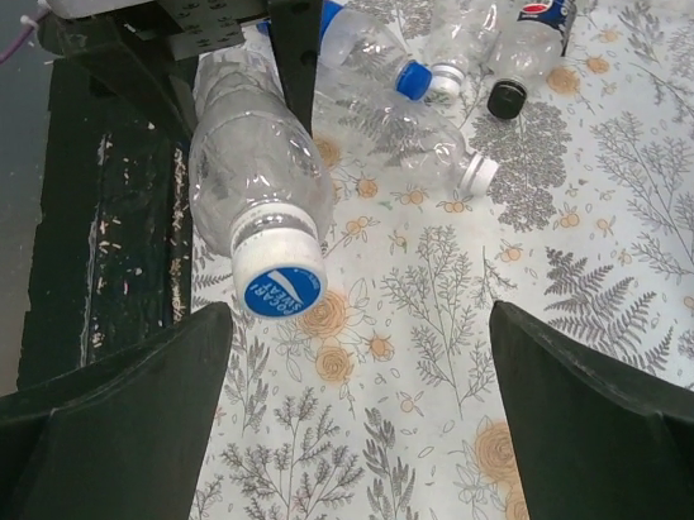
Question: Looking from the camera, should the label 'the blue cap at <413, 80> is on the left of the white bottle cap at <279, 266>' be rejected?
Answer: Yes

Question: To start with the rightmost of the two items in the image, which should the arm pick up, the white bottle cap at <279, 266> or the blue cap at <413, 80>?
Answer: The blue cap

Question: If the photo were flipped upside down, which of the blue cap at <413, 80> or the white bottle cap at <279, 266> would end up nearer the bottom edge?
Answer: The blue cap

